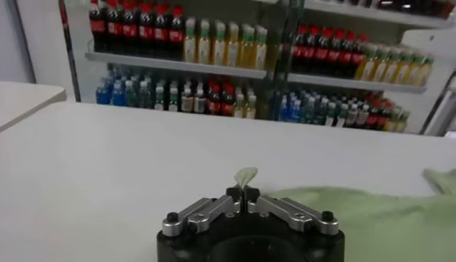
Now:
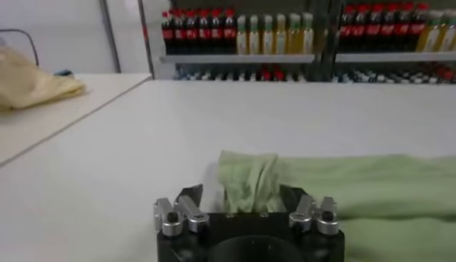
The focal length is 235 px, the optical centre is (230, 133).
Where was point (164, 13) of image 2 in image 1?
[94, 0]
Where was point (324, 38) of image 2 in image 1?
[277, 55]
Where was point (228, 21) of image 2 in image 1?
[175, 22]
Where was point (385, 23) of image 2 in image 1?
[332, 48]
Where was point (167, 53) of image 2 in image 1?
[96, 50]
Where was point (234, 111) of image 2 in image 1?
[188, 174]
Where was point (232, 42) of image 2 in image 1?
[179, 46]
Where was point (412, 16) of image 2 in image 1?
[354, 45]
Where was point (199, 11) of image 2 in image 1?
[140, 4]
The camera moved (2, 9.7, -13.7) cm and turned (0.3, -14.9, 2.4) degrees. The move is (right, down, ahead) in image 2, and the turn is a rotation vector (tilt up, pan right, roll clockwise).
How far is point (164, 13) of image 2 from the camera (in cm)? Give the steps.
Same point in image 1: (94, 0)
Lens distortion: small
Without the rotation = (94, 0) rotated by (-0.3, 14.9, -2.4) degrees = (162, 20)
Disparity in y = 20 - 13 = 7 px, too small to triangulate
Depth by eye ~ 126.6 cm
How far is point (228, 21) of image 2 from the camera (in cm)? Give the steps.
Same point in image 1: (175, 22)
Lens distortion: small
Without the rotation = (175, 22) rotated by (-0.3, 14.9, -2.4) degrees = (233, 28)
Disparity in y = 28 - 21 = 7 px, too small to triangulate
Depth by eye ~ 124.8 cm
